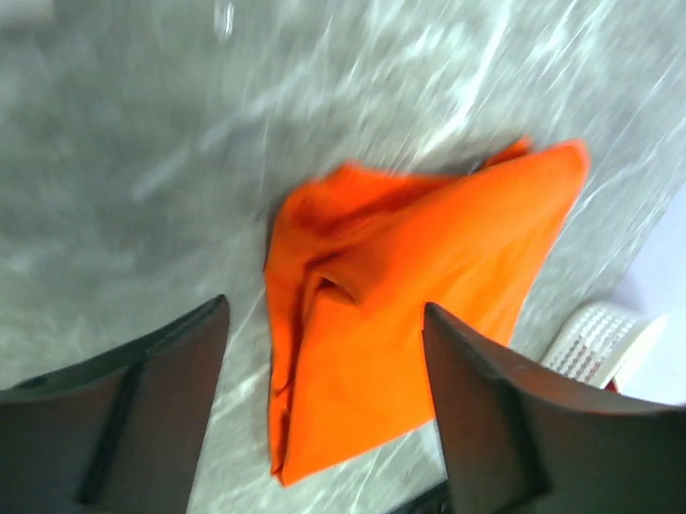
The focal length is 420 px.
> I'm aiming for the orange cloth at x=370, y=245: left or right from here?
right
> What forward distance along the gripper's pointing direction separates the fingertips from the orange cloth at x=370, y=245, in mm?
49mm
